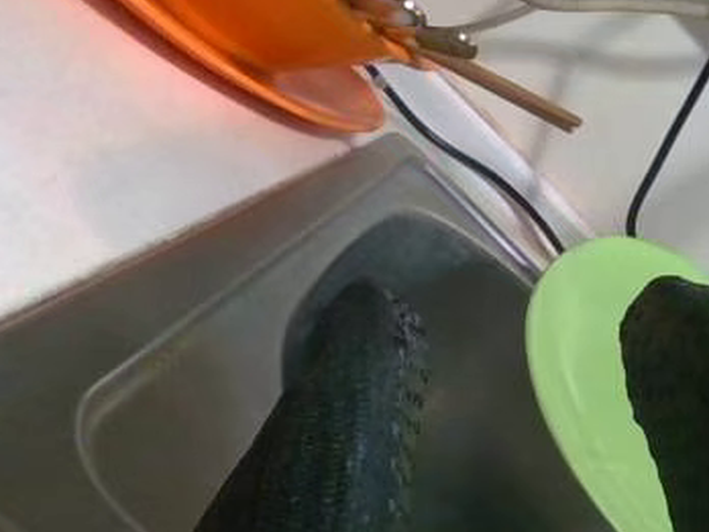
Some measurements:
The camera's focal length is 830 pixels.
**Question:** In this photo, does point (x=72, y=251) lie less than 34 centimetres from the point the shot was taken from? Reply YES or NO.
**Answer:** YES

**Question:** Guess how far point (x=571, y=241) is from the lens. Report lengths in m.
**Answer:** 0.569 metres

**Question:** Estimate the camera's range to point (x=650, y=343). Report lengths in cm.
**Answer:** 9.1 centimetres

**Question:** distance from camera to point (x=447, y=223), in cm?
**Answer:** 45.7 centimetres

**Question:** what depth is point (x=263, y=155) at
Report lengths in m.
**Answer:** 0.314 metres

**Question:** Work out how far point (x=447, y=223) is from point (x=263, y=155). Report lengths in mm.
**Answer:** 168 millimetres

